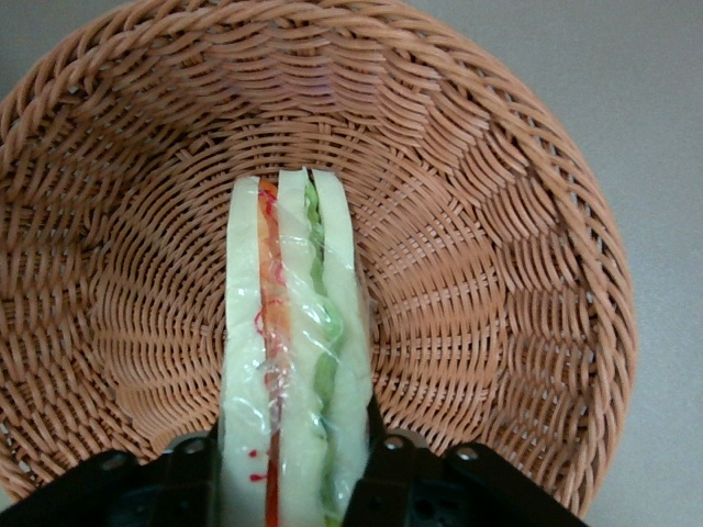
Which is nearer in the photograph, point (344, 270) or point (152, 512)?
point (152, 512)

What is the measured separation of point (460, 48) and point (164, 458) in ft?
0.515

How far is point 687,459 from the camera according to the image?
217 mm

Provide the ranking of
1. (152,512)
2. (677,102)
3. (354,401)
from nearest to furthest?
(152,512)
(354,401)
(677,102)

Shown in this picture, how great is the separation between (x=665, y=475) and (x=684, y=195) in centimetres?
14.3

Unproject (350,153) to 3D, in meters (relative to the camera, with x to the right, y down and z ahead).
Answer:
(-0.002, -0.053, 0.196)

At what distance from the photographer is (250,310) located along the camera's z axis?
0.136 m

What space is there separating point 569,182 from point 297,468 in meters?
0.131

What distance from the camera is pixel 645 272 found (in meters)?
0.202

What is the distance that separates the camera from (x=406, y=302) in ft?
0.673

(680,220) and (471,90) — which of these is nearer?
(471,90)

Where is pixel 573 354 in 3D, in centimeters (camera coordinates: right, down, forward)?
(8.8, 3.4, 17.1)

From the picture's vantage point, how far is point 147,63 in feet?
0.538

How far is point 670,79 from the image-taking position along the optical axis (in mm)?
185

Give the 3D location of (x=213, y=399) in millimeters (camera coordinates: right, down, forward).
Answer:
(-75, 69, 225)

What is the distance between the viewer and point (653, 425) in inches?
8.48

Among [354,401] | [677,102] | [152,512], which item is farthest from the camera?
[677,102]

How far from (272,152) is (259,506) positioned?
0.482 feet

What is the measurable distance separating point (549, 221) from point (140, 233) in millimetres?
190

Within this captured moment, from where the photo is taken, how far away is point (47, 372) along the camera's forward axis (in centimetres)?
21.6

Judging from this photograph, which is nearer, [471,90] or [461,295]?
[471,90]

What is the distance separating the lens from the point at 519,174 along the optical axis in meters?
0.160

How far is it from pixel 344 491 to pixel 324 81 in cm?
15.1
